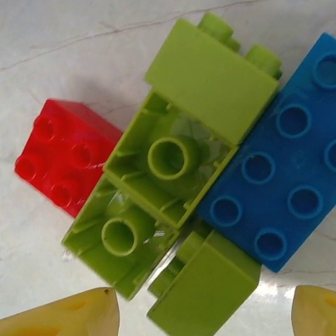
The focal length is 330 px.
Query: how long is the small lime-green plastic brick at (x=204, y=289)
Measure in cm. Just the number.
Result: 3.4
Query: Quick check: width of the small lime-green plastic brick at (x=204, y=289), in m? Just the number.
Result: 0.024
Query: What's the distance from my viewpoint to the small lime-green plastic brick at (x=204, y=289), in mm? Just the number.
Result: 96
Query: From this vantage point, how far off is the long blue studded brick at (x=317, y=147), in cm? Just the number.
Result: 9.2
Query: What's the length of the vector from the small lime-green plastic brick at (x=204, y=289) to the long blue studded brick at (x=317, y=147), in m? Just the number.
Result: 0.051
